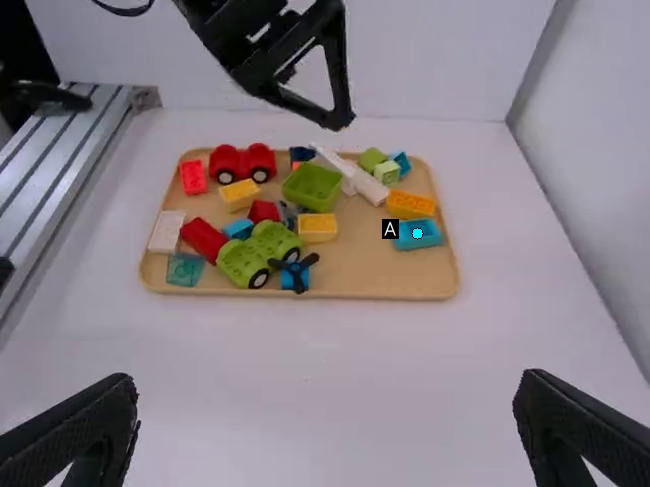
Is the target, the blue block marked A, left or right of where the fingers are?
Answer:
right
